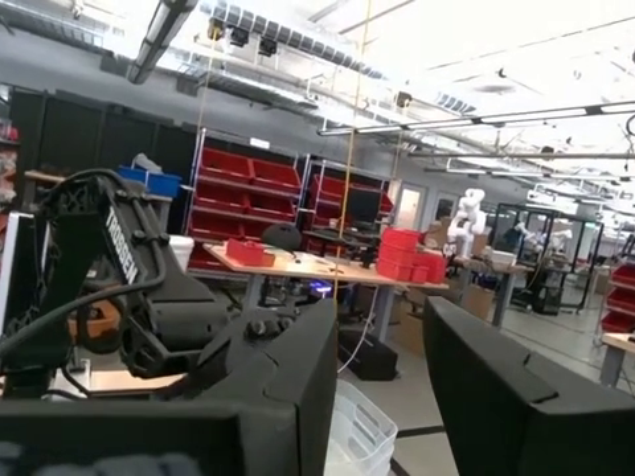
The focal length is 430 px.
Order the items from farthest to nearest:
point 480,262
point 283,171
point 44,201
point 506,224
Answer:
point 506,224 → point 283,171 → point 480,262 → point 44,201

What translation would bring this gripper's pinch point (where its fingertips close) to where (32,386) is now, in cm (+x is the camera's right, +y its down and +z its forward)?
(-41.8, 19.2, 50.9)

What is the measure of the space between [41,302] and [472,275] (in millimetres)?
3382

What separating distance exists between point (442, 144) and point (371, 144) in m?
0.929

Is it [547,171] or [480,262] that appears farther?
[547,171]

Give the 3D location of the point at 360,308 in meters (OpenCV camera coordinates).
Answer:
(0.382, 0.618, 3.716)

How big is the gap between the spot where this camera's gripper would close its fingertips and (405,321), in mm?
3732

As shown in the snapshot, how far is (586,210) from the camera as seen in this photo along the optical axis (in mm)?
5032

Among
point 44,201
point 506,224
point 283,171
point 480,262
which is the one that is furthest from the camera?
point 506,224

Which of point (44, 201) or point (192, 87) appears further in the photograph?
point (192, 87)

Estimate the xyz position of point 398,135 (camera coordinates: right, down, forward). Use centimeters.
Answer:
(106.5, -133.1, 550.5)

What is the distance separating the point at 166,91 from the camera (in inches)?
203.38

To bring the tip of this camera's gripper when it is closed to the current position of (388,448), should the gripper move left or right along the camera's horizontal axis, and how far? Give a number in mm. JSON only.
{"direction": "right", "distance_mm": 64}

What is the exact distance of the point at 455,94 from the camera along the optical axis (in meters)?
4.788

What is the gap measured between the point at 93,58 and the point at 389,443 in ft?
18.454

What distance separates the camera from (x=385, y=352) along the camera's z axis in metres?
3.083

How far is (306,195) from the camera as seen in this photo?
190.13 inches

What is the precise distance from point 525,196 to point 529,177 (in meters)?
0.246

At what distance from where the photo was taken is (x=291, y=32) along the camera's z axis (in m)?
3.982

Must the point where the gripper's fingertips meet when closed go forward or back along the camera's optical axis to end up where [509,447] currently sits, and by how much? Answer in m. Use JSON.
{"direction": "back", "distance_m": 0.046}

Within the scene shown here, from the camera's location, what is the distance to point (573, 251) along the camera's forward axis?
5025 mm

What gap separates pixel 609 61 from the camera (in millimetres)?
3635

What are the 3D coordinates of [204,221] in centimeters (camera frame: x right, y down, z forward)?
(-110.1, -16.2, 424.8)

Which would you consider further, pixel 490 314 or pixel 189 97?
pixel 189 97

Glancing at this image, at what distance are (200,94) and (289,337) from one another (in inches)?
221.65

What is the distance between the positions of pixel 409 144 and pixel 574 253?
243.5cm

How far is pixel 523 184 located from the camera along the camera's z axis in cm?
530.5
